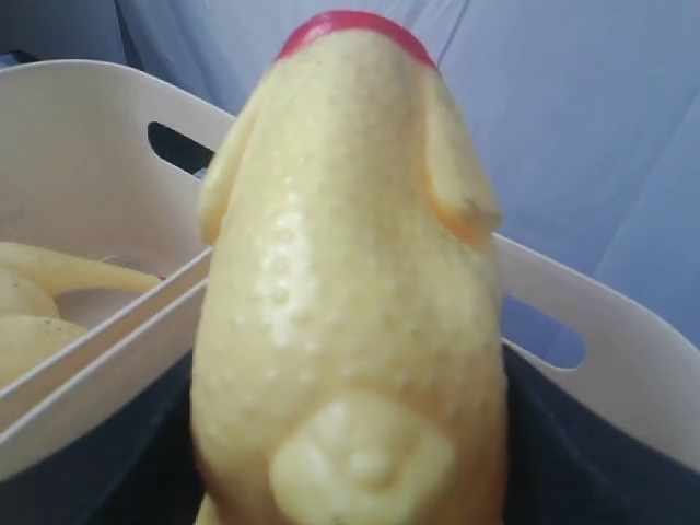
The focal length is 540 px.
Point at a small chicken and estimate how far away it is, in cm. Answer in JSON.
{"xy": [348, 376], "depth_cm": 7.8}
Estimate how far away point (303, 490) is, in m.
0.074
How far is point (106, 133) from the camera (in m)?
0.323
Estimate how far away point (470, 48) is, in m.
0.365
